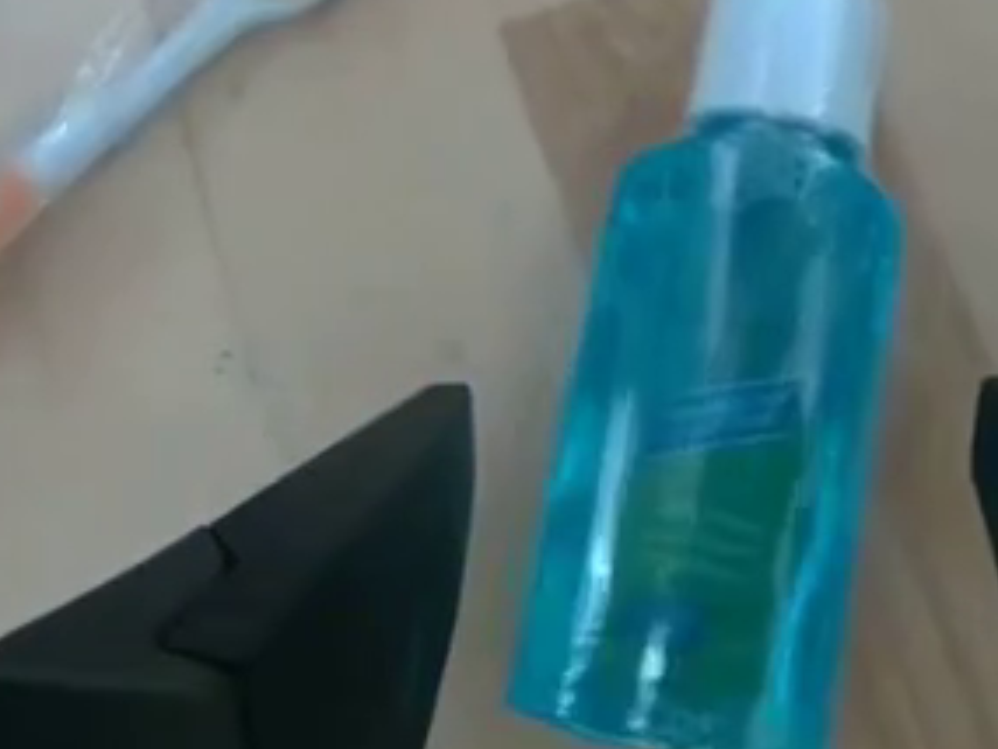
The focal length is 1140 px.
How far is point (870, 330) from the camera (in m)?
0.126
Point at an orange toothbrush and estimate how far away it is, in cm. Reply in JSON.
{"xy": [33, 197], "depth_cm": 13.8}
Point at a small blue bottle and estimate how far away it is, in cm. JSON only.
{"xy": [712, 456], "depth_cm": 11.8}
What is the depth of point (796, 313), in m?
0.122
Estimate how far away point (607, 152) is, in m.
0.152
